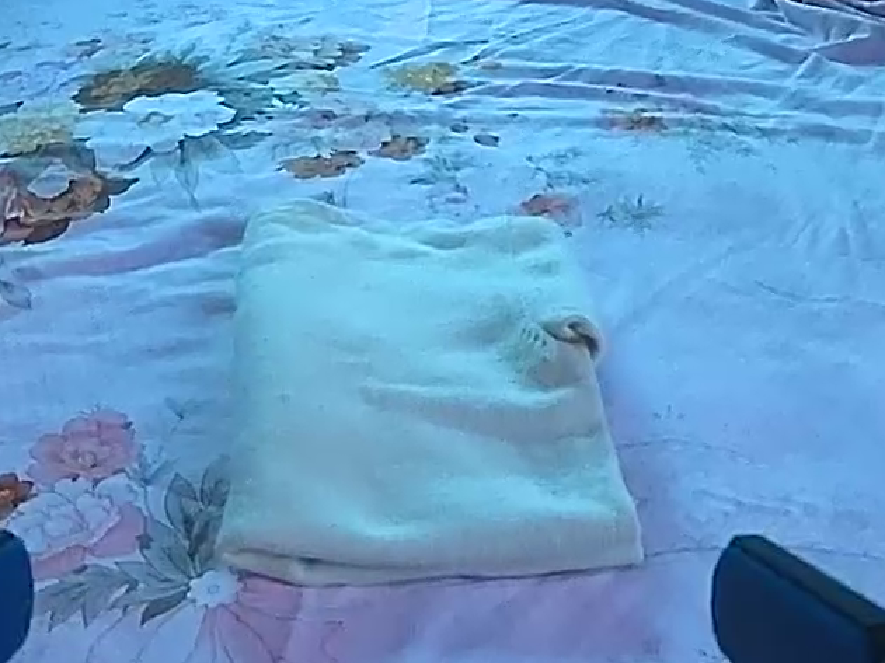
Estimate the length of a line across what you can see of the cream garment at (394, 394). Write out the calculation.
Physical size: about 17.9 cm
Edges: (231, 391), (602, 399)
Apparent size = sqrt((602 - 231)^2 + (399 - 391)^2) = 371 px
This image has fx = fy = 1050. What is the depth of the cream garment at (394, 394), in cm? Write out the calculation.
Distance from the camera = focal length * physical size / apparent size = 1050 * 17.9 / 371 = 50.7 cm
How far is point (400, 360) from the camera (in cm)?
52.5
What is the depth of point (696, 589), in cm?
43.1
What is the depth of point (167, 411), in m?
0.541
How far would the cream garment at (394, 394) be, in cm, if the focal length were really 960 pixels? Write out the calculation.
Distance from the camera = focal length * physical size / apparent size = 960 * 17.9 / 371 = 46.3 cm
